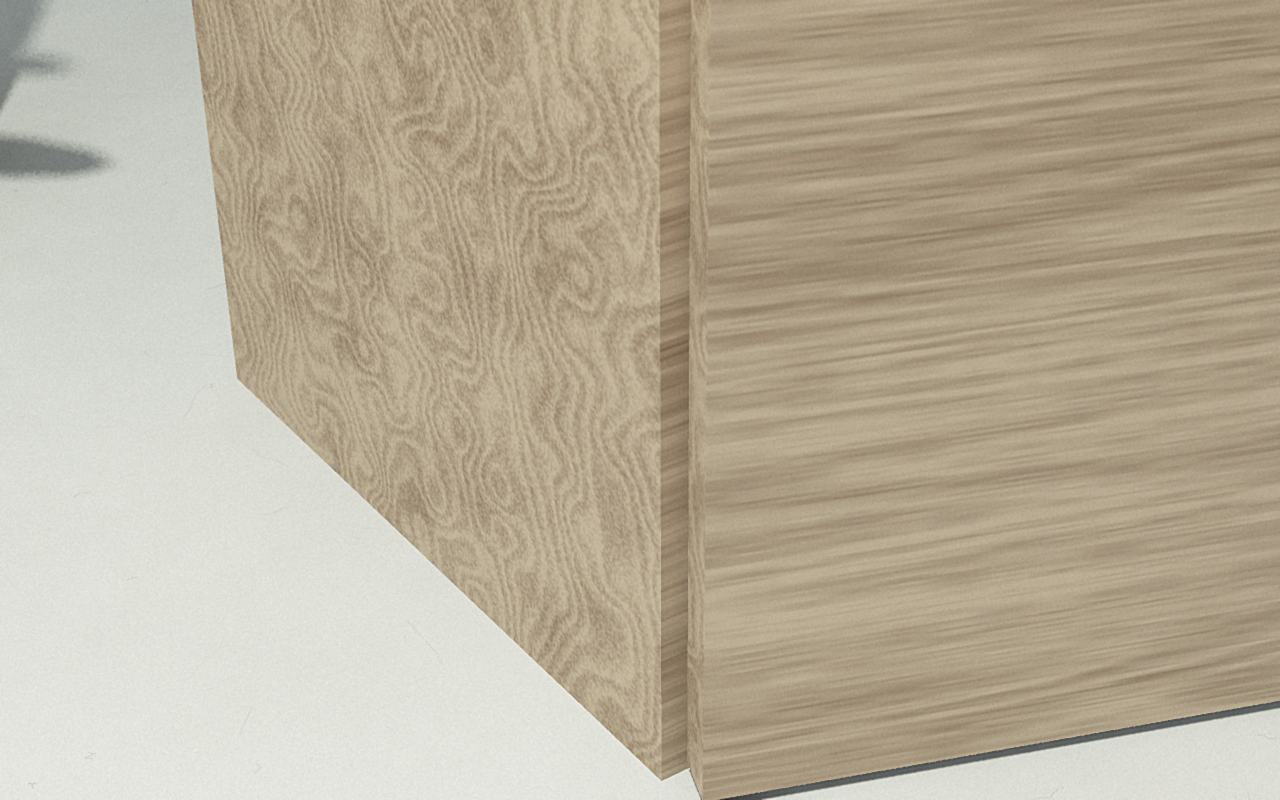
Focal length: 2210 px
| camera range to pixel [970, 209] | 44 cm |
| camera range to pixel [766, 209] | 43 cm |
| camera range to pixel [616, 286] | 46 cm |
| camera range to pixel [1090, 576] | 49 cm |
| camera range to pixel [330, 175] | 56 cm |
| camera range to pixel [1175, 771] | 51 cm |
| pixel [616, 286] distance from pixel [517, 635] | 13 cm |
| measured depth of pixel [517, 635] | 55 cm |
